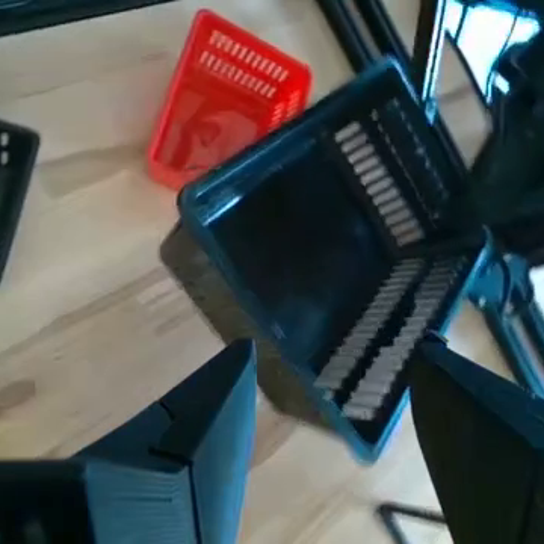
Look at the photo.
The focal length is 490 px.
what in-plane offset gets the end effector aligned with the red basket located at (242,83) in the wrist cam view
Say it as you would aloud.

Left six centimetres; up six centimetres

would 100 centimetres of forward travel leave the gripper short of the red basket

No

